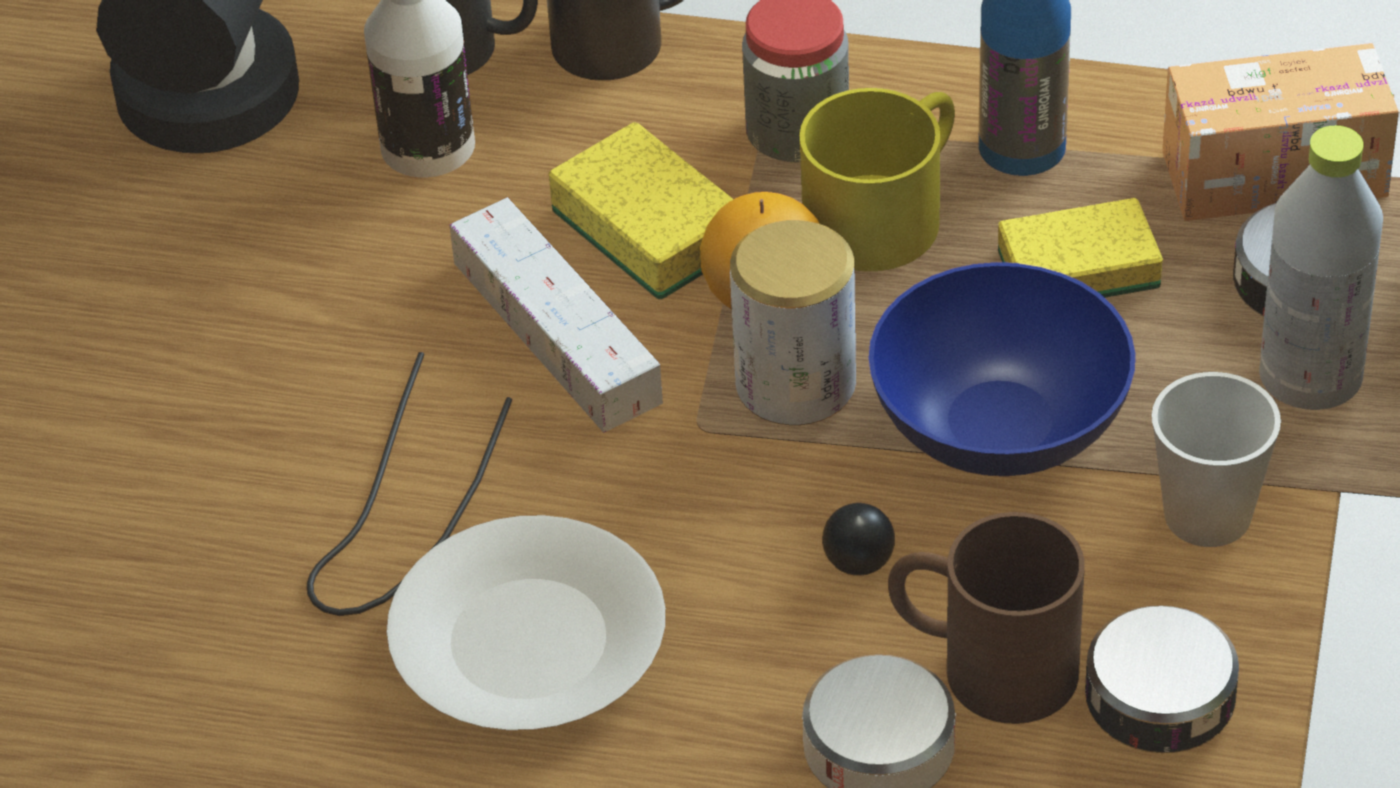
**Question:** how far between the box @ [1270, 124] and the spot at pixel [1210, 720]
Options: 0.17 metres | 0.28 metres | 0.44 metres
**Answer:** 0.44 metres

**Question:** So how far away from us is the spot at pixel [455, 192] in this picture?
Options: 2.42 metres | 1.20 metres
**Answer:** 2.42 metres

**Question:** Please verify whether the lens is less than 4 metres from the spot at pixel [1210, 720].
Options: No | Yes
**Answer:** Yes

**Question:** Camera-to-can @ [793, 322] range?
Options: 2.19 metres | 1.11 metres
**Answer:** 2.19 metres

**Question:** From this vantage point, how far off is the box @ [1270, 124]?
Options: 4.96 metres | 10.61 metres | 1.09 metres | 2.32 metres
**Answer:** 2.32 metres

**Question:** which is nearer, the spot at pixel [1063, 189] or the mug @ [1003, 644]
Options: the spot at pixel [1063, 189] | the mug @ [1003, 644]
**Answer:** the mug @ [1003, 644]

